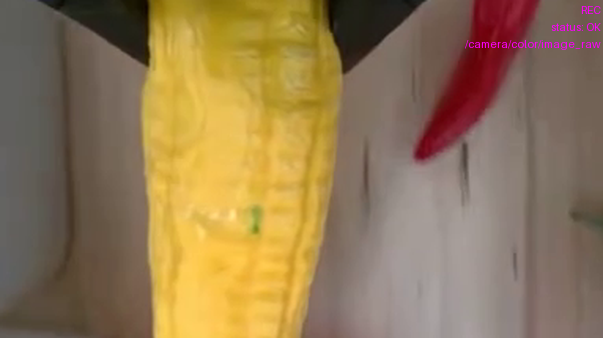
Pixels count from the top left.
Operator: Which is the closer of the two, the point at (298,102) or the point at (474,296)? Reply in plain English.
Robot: The point at (298,102) is nearer the lens.
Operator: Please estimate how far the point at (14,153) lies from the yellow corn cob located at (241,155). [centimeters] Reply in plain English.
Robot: Somewhere around 9.2 cm.
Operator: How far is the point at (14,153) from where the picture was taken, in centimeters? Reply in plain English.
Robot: Its depth is about 14.1 cm.
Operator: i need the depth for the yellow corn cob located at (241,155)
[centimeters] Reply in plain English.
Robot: The depth is 8.1 cm.
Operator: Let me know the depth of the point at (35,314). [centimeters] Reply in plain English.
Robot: I'd estimate 17.8 cm.
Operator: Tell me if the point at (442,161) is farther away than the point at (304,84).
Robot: Yes.
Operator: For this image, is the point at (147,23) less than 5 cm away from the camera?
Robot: No.
